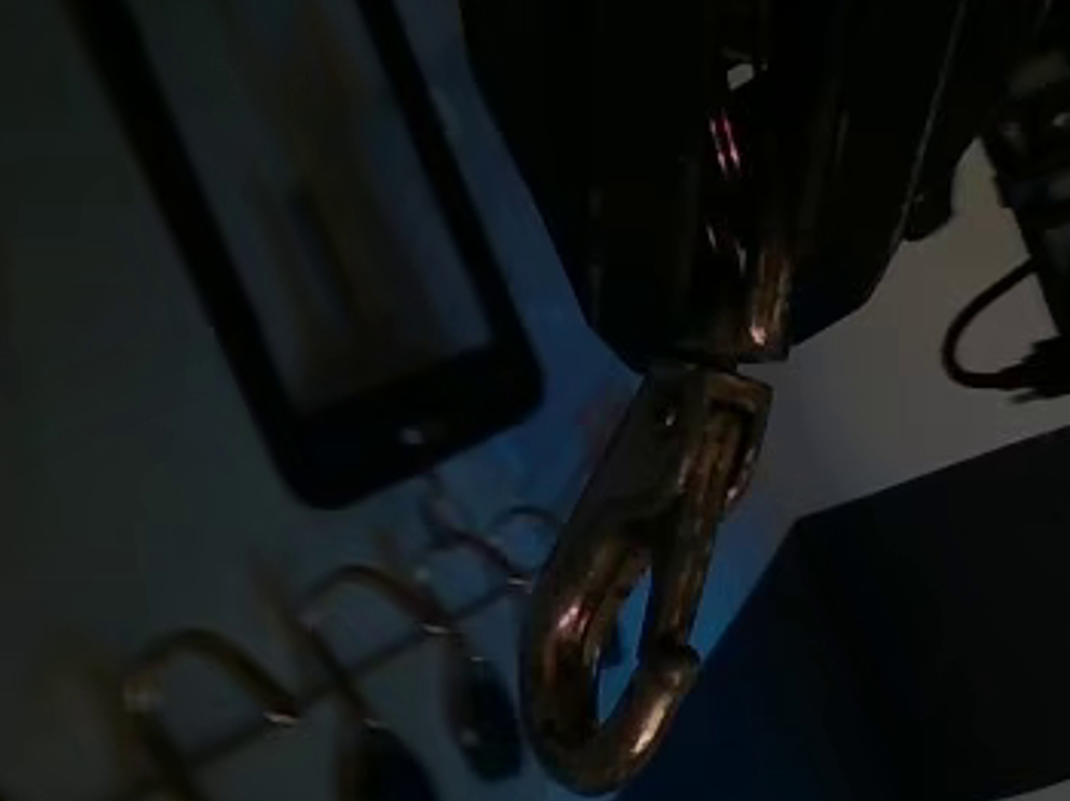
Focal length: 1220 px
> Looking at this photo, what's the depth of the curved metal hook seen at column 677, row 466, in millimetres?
96
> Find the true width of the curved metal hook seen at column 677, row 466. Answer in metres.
0.013
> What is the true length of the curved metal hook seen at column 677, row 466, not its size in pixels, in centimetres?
3.4
